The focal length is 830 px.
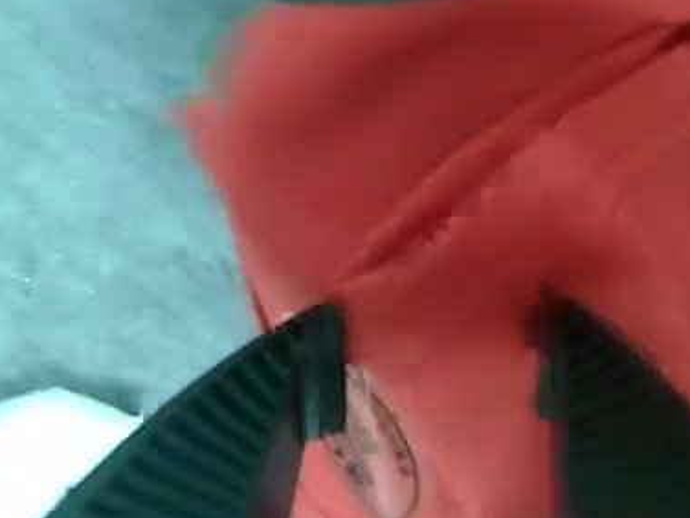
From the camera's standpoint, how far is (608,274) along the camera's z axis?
0.434 ft

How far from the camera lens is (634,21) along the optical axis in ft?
0.410

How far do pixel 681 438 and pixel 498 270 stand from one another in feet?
0.146

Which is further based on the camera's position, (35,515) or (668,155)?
(35,515)

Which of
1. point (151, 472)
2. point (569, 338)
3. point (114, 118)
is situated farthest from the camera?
point (114, 118)

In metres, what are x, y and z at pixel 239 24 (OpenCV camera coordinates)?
(-0.020, -0.045, 0.157)

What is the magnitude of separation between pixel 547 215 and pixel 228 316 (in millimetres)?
76

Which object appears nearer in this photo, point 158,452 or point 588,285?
point 158,452

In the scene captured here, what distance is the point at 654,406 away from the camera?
103 millimetres

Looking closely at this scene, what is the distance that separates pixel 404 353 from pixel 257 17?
6.9 cm

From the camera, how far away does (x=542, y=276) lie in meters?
0.134

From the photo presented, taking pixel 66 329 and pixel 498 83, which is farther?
pixel 66 329

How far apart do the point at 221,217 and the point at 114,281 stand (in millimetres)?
29

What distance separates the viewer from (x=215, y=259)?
0.572ft

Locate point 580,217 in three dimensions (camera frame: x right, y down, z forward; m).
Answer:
(0.038, -0.007, 0.131)

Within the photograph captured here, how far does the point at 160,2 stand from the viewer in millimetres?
159

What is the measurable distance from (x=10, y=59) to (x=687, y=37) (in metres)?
0.129

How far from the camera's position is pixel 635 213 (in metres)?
0.130

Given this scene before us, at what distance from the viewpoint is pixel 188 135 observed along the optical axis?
16.7 cm

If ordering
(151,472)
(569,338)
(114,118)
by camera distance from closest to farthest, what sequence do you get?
(151,472) < (569,338) < (114,118)

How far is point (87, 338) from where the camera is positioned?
186 millimetres

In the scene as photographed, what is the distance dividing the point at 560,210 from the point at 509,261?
1.2cm

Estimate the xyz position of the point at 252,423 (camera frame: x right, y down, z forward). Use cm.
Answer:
(-1.2, 2.0, 10.7)
